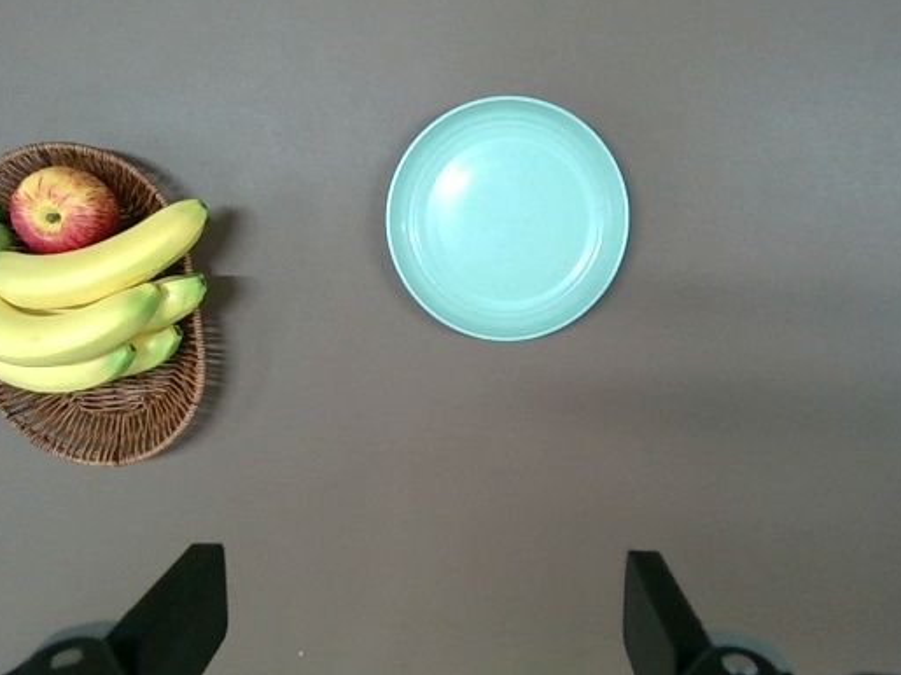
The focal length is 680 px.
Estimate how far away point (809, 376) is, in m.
0.59
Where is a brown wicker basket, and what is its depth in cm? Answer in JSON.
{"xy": [97, 413], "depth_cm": 61.4}
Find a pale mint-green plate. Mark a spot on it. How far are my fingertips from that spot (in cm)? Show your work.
Where the fingertips would meet: at (426, 589), depth ≈ 16.4 cm
Pale mint-green plate: at (508, 219), depth ≈ 57.4 cm
Ahead = object depth - fingertip depth = 57.4 - 16.4 = 41.0 cm
Right of the fingertips ≈ 4.3 cm
Down from the fingertips ≈ -15.8 cm
Straight-line distance = sqrt(ahead^2 + right^2 + down^2) = sqrt(41.0^2 + 4.3^2 + (-15.8)^2) = 44.1 cm
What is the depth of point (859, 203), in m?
0.56
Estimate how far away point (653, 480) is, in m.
0.62
